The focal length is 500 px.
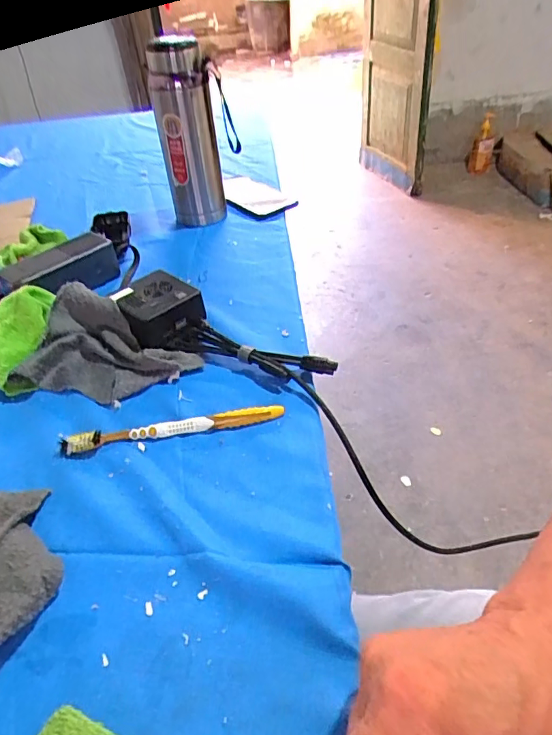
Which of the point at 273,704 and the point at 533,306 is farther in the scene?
the point at 533,306

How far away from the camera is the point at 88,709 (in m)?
0.277

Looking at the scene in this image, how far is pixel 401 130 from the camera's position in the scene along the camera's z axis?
1.997 m

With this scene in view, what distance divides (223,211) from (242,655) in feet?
2.085

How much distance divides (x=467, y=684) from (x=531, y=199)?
2.078 m

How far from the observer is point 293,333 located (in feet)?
1.733

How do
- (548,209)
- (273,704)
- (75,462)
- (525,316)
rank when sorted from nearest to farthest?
(273,704) → (75,462) → (525,316) → (548,209)

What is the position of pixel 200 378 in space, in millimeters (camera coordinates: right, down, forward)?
(-73, 11, 483)

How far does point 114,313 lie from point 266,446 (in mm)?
222

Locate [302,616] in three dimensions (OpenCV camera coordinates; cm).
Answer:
(1.6, 15.1, 30.3)

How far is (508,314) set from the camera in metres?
1.491

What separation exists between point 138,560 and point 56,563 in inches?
2.06

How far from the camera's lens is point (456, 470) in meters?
1.116

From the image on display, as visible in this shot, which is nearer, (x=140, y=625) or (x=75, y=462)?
(x=140, y=625)

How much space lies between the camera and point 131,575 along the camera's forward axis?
33.5cm

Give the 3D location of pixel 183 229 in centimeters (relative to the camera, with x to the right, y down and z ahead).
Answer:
(-13.5, -20.2, 73.3)

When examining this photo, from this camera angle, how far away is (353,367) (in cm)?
142.7

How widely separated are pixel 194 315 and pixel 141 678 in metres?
0.326

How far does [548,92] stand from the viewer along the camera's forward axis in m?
2.046

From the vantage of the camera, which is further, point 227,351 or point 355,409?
point 355,409

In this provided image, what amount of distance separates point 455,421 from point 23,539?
3.496 feet

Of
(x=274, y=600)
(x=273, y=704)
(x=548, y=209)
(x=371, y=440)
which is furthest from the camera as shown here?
(x=548, y=209)

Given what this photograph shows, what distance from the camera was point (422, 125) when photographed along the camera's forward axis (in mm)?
2019
